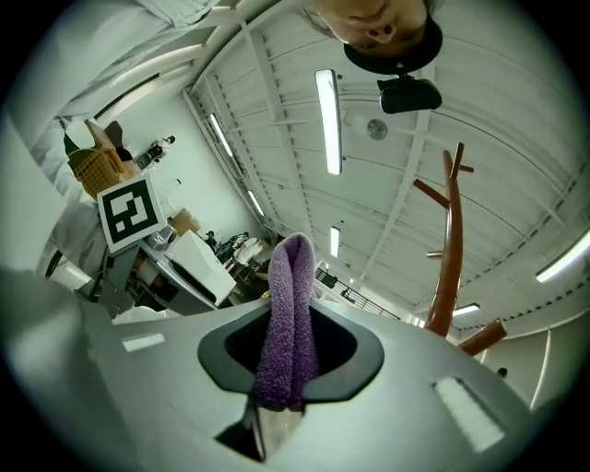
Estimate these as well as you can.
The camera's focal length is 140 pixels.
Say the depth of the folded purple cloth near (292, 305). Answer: 83 millimeters
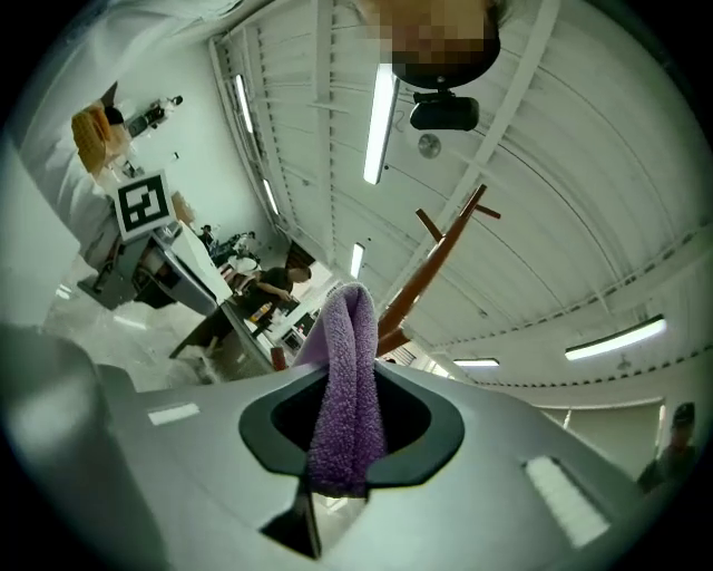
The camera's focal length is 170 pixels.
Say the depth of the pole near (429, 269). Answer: 279 millimeters
